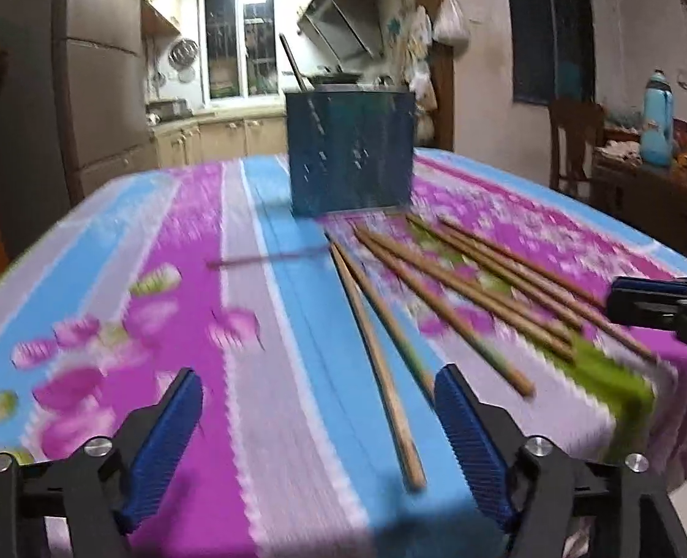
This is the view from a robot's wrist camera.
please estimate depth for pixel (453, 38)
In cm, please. Maybe 135.1 centimeters.
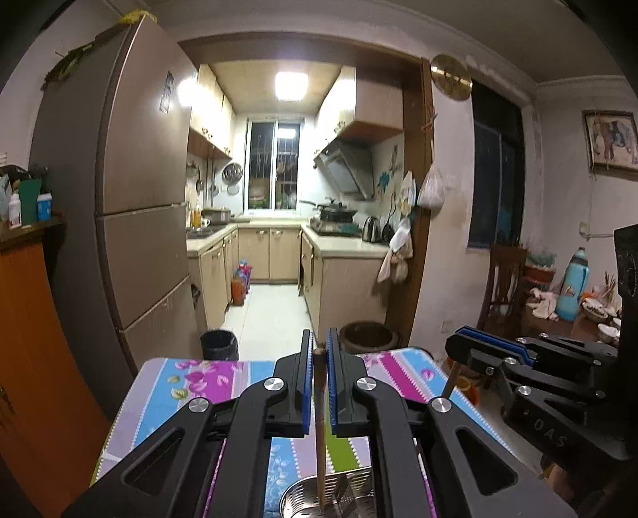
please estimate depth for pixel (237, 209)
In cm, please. Maybe 316.9 centimeters.
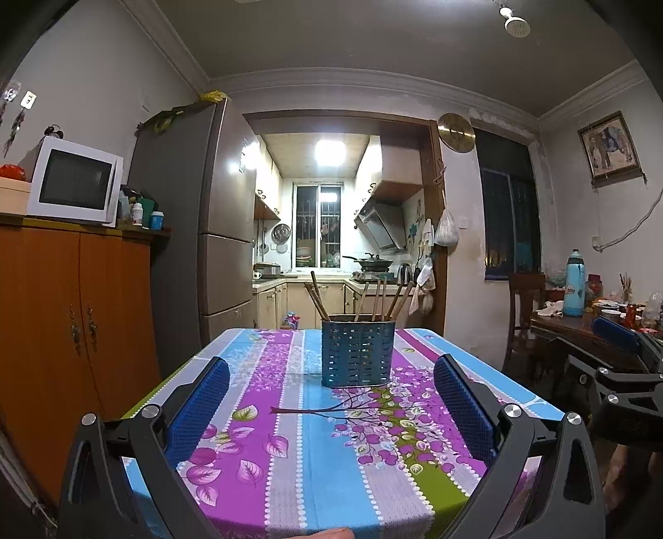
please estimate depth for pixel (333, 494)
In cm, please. Maybe 21.3 centimeters.
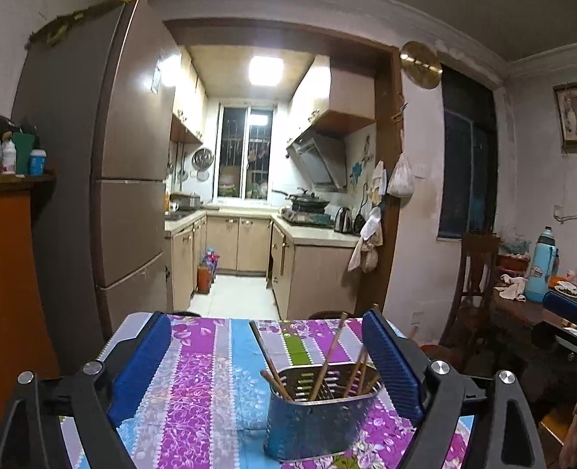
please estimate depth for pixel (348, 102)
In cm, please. Maybe 165.5 centimeters.
